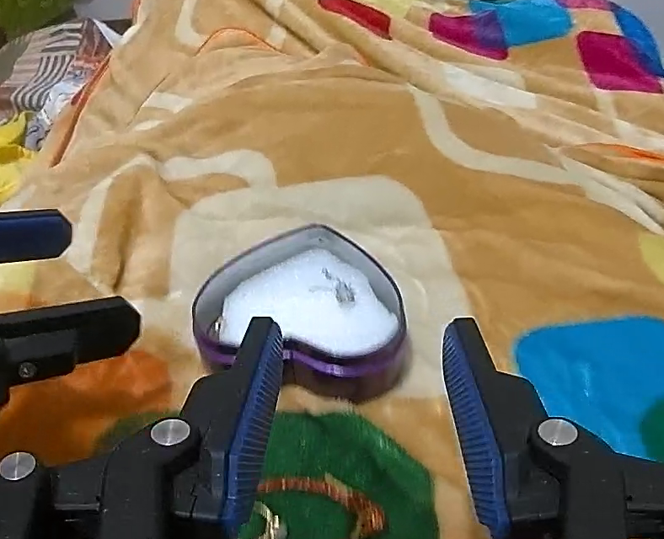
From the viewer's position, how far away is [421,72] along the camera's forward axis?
566 mm

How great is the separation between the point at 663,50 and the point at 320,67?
133.2cm

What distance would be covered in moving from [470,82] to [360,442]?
1.612ft

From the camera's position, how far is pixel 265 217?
34.0 cm

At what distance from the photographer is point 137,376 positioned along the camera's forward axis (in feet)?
0.838

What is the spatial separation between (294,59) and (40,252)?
418 millimetres

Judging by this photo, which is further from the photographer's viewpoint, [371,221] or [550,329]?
[371,221]

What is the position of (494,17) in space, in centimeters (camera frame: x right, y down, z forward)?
(23.4, -36.0, 66.2)

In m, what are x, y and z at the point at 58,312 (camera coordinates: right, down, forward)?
(-0.072, 0.013, 0.124)

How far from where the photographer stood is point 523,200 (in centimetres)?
32.9

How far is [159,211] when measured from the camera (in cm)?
33.8

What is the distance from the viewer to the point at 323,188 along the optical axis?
344 millimetres

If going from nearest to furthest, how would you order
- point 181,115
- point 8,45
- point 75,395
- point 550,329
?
point 75,395 → point 550,329 → point 181,115 → point 8,45

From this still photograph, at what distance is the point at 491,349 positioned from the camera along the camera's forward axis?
25.9cm

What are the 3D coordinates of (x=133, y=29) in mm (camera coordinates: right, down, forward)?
(-289, -334, 650)

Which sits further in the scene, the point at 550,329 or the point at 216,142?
the point at 216,142

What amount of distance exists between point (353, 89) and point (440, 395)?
0.253 m

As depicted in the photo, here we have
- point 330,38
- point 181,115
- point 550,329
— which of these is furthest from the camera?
point 330,38

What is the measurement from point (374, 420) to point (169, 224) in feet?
0.617

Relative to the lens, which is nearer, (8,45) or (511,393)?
(511,393)

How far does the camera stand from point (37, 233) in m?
0.169

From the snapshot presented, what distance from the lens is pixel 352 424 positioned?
22.5 centimetres

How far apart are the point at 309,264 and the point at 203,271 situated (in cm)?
6.8
